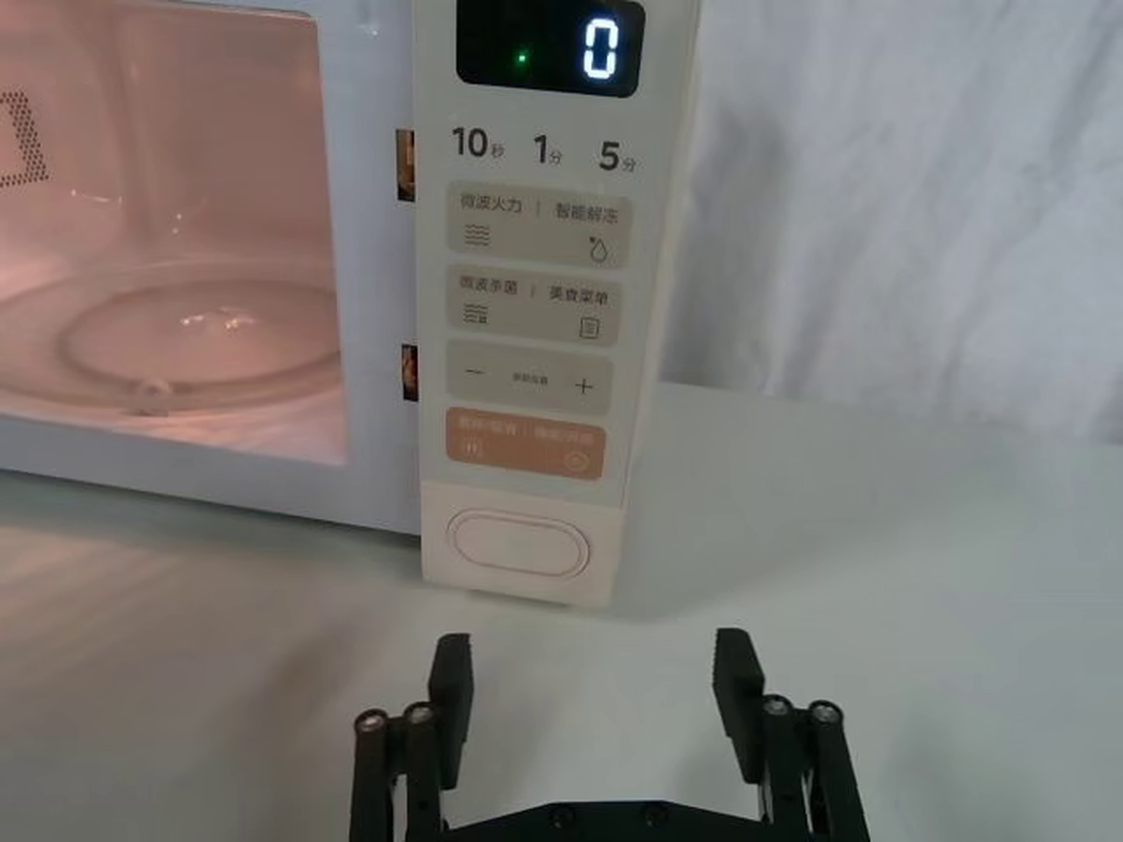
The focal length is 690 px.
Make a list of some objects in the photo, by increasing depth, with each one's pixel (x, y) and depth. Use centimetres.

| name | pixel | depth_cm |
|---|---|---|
| white microwave oven | [399, 265] | 23.5 |
| white curtain | [899, 206] | 52.7 |

